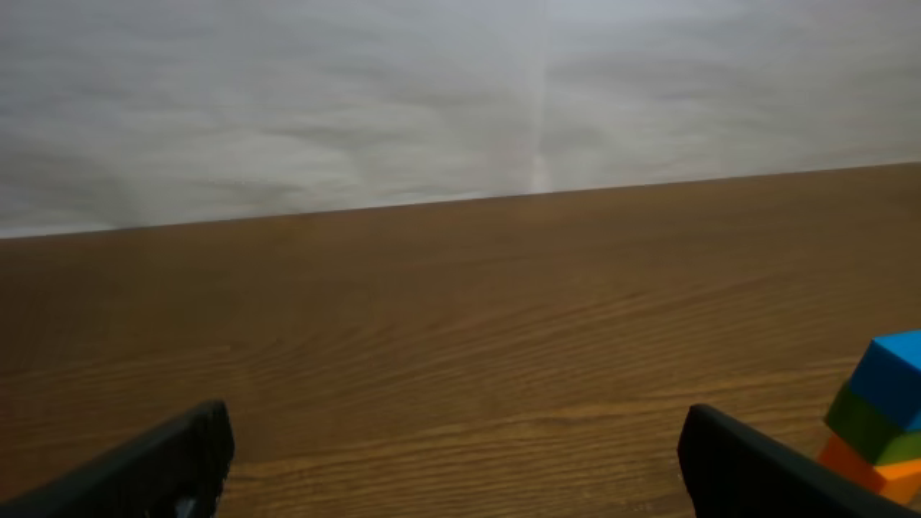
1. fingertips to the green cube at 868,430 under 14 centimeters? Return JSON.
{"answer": false}
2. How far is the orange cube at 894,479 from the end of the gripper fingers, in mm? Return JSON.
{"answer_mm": 235}
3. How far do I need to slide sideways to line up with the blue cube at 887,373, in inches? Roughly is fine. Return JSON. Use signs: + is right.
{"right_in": 8}
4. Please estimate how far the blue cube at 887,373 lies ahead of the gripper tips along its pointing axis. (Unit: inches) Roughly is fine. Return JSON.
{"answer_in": 4}
